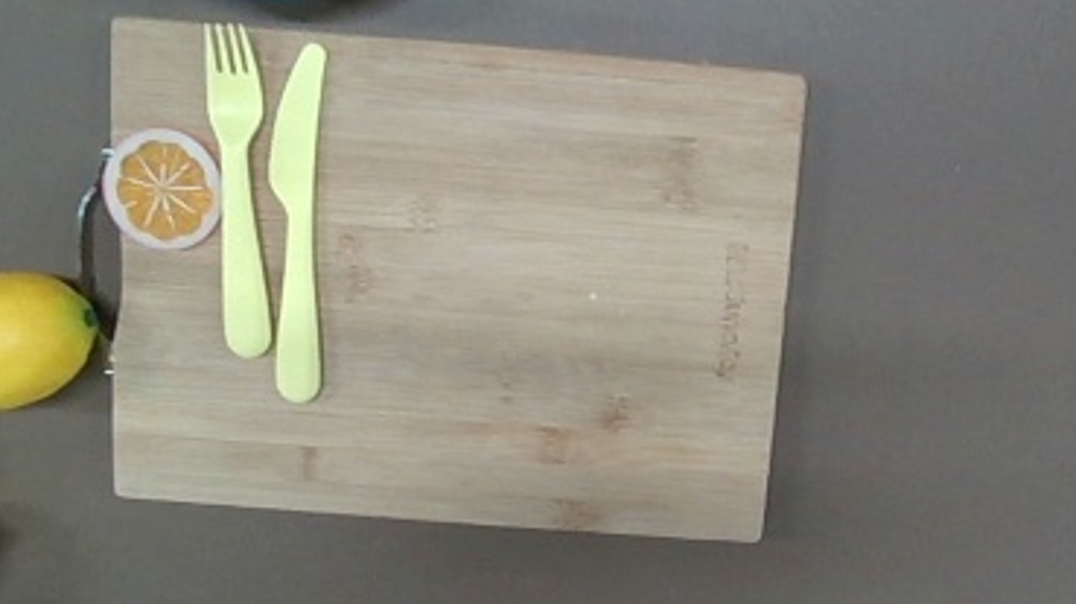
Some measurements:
The breadth of the cutting board is about 12.8 inches.
